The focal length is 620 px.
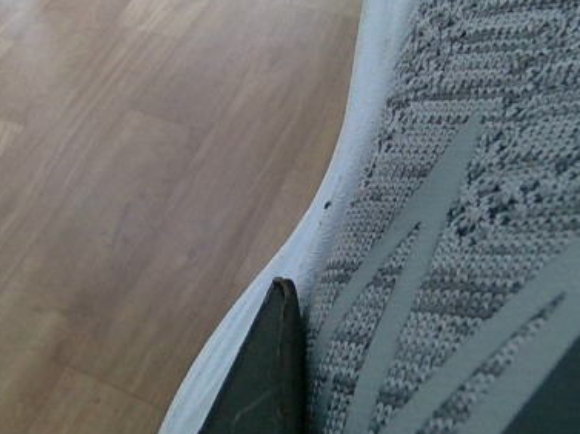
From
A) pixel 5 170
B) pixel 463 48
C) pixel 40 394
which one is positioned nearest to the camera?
pixel 463 48

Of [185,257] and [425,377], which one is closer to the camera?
[425,377]

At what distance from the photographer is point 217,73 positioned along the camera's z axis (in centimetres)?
78.8

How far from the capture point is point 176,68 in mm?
796

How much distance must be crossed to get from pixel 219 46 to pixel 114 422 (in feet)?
1.61

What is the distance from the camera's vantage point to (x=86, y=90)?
2.570 feet

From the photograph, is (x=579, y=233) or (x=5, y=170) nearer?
(x=579, y=233)

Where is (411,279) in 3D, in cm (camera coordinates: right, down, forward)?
(1.5, 0.7, 7.6)

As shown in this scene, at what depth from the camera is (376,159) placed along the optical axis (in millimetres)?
95

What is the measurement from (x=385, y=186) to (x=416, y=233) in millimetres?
12

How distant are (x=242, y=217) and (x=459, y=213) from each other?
59.6 centimetres

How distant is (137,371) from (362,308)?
0.55 metres

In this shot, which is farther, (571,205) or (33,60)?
(33,60)

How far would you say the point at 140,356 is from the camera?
59.3 cm

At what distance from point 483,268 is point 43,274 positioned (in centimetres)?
64.0

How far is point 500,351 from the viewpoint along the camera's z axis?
6.2 cm

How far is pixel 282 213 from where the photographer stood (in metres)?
0.67

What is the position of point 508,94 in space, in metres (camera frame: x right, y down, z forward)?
(0.029, -0.016, 0.083)

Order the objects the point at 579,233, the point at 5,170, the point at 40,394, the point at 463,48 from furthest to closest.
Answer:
the point at 5,170 → the point at 40,394 → the point at 463,48 → the point at 579,233

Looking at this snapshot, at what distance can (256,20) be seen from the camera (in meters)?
0.84

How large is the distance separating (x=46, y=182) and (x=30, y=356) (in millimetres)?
211

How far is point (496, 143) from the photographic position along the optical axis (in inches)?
3.10

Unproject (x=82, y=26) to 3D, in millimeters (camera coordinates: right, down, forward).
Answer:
(-301, -276, 853)
